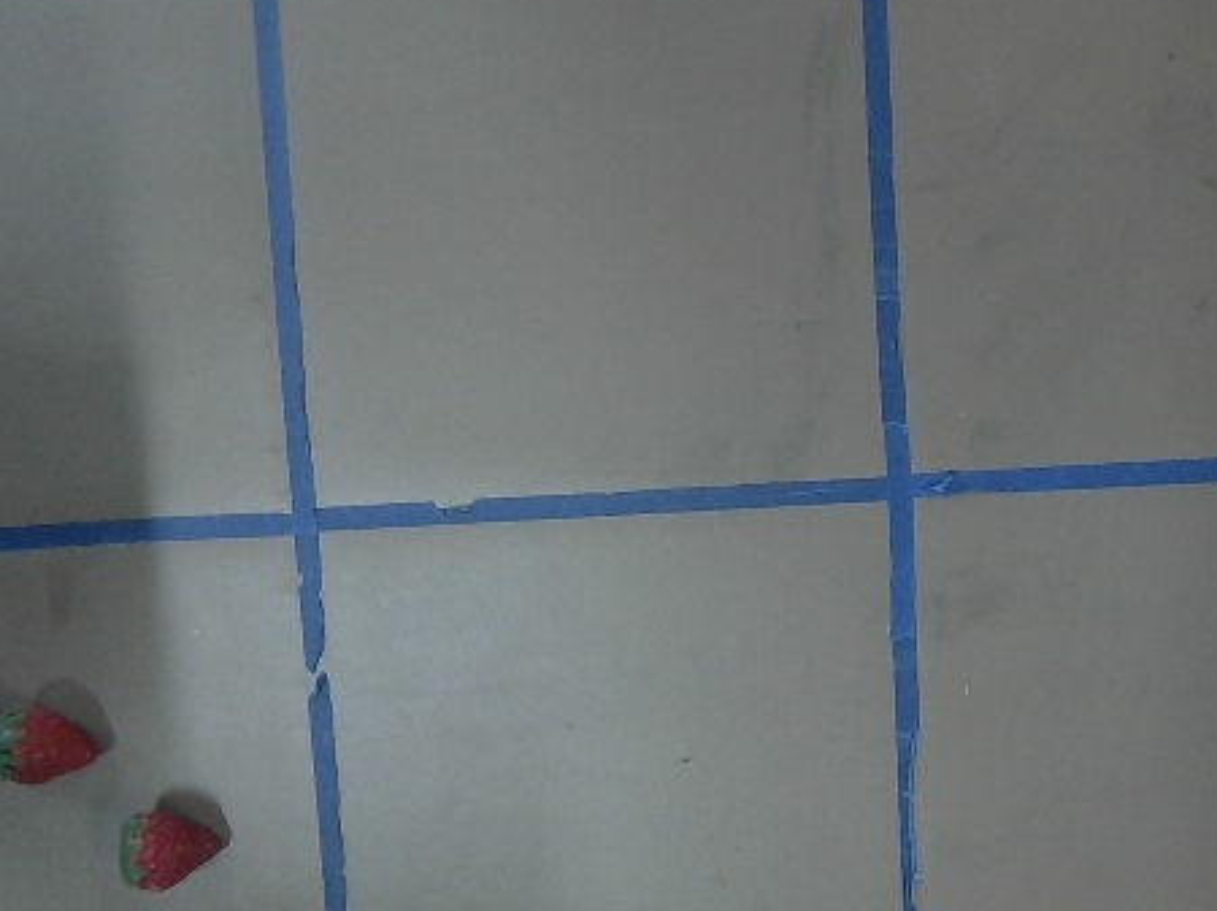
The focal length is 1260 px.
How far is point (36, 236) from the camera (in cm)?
50.9
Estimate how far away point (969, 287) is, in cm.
50.4
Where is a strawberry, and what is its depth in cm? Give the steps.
Location: (163, 850)
Opposite edges: (140, 814), (185, 874)
Size in pixels = sqrt((185 - 140)^2 + (874 - 814)^2) = 75 px
Real size: about 3.1 cm
Depth = focal length * real size / size in pixels = 1260 * 3.1 / 75 = 52.1 cm
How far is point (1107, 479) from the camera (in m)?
0.511
